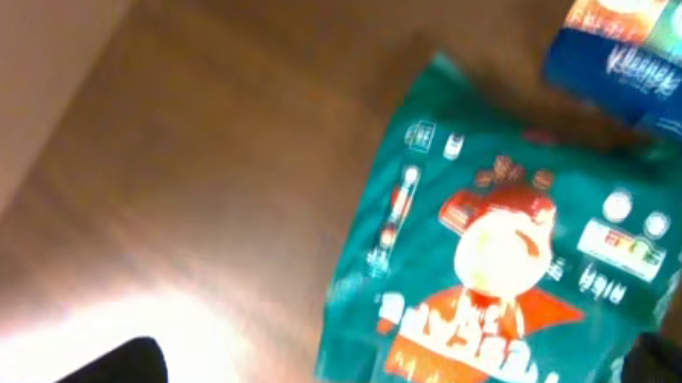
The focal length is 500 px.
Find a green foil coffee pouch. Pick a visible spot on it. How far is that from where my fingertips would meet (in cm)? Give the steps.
Where the fingertips would meet: pixel (399, 362), depth ≈ 9.5 cm
Green foil coffee pouch: pixel (514, 255), depth ≈ 29.4 cm
Forward = object depth - fingertip depth = 29.4 - 9.5 = 19.9 cm
Right of the fingertips ≈ 6.6 cm
Down from the fingertips ≈ 0.7 cm
Total distance = sqrt(forward^2 + right^2 + down^2) = sqrt(19.9^2 + 6.6^2 + 0.7^2) = 21.0 cm
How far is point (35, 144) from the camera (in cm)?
46.4
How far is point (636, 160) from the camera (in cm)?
31.4
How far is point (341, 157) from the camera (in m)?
0.403
